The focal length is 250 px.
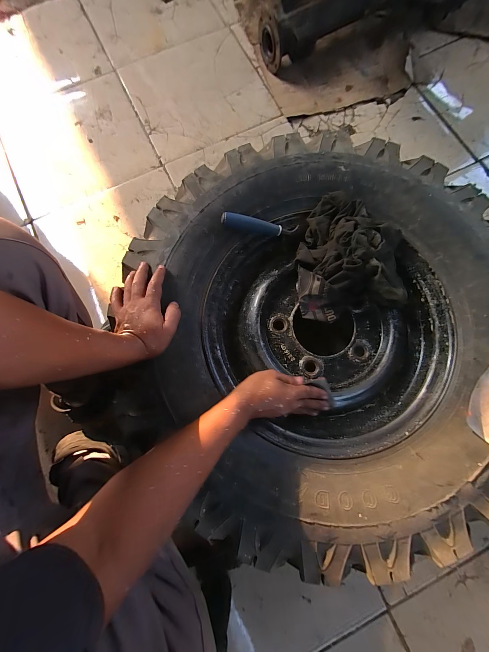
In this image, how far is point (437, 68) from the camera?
2.603 ft

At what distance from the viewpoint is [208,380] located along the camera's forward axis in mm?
422

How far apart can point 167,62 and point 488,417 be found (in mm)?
1250

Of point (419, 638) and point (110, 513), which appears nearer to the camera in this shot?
point (110, 513)

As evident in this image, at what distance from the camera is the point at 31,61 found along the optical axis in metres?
0.852

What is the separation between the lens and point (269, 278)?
47.2cm

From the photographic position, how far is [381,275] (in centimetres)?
40.2

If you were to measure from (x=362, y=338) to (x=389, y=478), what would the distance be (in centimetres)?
22.6

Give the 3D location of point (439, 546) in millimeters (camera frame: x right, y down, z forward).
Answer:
(284, 322, 359)

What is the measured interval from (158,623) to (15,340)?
11.40 inches

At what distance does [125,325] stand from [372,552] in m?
0.493

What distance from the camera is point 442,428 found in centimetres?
39.4

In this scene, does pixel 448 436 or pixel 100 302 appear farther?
pixel 100 302

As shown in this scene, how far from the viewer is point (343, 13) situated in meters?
0.726

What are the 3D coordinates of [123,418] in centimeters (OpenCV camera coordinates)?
(-19.9, 15.1, 40.4)

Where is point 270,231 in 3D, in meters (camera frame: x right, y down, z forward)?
(0.049, -0.180, 0.467)

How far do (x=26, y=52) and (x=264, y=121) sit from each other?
2.861 ft

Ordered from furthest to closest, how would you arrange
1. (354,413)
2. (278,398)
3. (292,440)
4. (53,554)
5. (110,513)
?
(354,413) → (292,440) → (278,398) → (110,513) → (53,554)

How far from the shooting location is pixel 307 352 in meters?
0.458

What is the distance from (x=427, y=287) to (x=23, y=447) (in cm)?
68.1

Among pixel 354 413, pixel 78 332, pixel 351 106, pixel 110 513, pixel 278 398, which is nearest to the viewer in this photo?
pixel 110 513

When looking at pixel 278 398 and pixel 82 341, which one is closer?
pixel 82 341

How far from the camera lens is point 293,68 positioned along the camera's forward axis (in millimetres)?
797
